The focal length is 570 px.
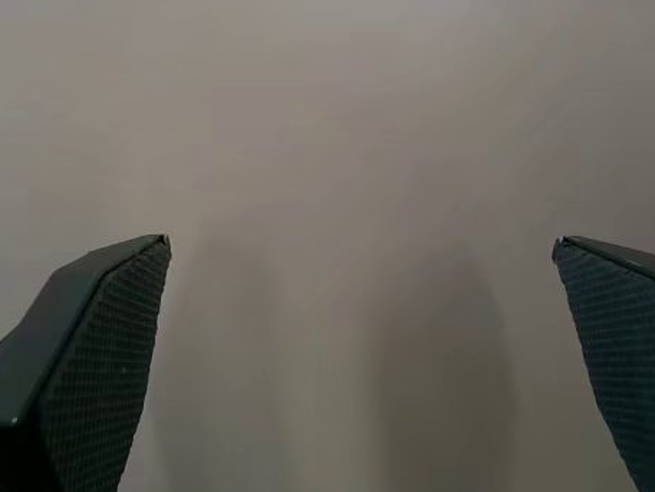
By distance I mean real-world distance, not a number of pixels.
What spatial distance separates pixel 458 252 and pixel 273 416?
51mm

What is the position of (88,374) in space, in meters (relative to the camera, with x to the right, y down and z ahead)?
(-0.028, 0.015, 0.067)

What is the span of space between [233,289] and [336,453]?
0.036 metres

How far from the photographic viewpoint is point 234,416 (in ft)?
0.340

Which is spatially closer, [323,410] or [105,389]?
[105,389]

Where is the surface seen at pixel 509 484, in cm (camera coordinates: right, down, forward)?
(3.2, 4.2, 10.3)

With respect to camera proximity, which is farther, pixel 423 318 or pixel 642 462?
pixel 423 318

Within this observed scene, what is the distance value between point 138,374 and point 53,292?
2.0 centimetres

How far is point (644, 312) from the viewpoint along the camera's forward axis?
0.077 metres

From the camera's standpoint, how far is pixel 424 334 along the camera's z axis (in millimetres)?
115

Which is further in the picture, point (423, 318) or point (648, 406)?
point (423, 318)

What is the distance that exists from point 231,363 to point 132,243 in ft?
0.107

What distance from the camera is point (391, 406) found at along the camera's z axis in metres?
0.109

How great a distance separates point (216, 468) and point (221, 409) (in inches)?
0.39

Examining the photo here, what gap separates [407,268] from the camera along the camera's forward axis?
0.395 feet

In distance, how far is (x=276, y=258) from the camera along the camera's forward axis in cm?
11.8

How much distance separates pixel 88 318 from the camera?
0.218 feet

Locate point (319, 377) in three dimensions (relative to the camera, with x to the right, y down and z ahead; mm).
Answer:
(-2, 25, 110)

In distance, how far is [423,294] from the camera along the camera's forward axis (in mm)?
119

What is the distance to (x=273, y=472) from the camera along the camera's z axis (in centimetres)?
10.1

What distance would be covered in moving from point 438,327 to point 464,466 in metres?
0.026
